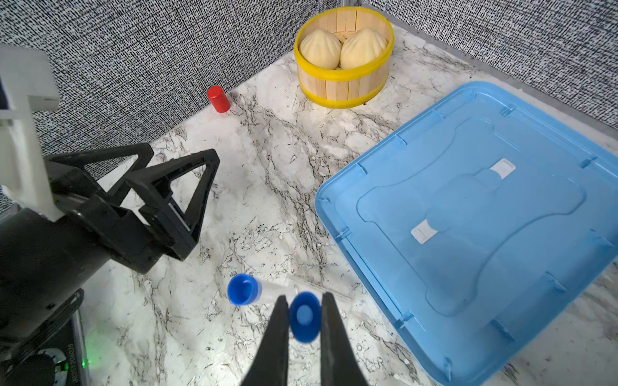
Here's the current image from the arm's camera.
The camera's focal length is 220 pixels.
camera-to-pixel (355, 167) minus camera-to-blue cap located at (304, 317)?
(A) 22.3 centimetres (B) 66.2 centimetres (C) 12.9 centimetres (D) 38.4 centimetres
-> (A)
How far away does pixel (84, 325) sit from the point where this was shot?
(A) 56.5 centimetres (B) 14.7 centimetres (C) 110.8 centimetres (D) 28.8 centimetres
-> (D)
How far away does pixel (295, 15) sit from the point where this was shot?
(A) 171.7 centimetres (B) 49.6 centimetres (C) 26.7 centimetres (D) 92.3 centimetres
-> (B)
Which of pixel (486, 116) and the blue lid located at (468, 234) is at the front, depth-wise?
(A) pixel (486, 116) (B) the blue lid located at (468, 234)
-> (B)
